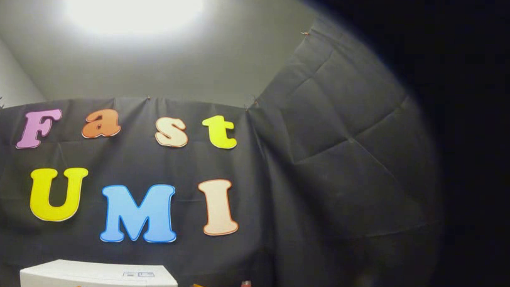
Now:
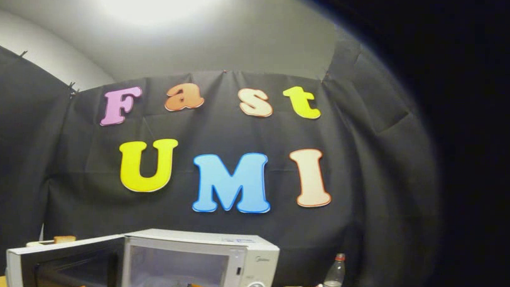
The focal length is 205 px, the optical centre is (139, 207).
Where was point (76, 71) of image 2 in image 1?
[7, 86]
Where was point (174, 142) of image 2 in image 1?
[85, 171]
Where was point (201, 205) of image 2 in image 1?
[108, 235]
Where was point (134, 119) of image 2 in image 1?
[49, 143]
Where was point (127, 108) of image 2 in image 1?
[44, 131]
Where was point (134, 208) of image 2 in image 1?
[42, 236]
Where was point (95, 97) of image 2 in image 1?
[15, 117]
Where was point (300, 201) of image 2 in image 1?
[206, 230]
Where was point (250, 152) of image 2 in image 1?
[158, 183]
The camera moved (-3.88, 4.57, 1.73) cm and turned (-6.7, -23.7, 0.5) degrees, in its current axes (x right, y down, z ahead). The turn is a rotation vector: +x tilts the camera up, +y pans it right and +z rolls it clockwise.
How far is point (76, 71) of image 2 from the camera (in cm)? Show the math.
Same point in image 1: (7, 86)
Lens distortion: too large to triangulate
Depth by eye ≈ 154.6 cm
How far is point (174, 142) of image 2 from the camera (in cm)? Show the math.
Same point in image 1: (85, 171)
Lens distortion: too large to triangulate
Depth by eye ≈ 96.0 cm
